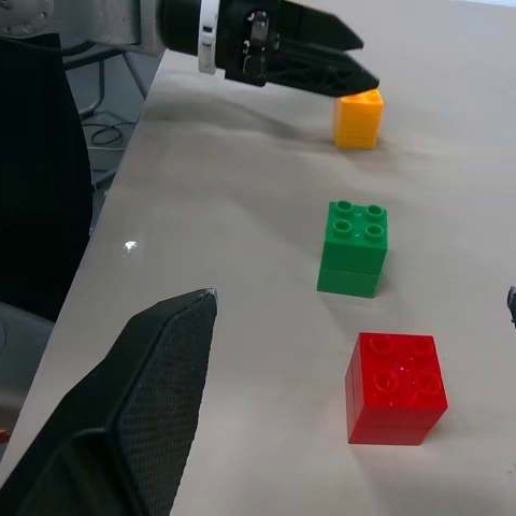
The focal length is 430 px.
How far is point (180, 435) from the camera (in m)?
0.08
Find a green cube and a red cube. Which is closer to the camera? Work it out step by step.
Green cube: pixel (355, 246), depth ≈ 20.6 cm
Red cube: pixel (396, 386), depth ≈ 15.2 cm
Compare the depths: 15.2 < 20.6
Closer to the camera: red cube
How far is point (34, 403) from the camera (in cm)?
16.8
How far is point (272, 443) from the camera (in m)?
0.17
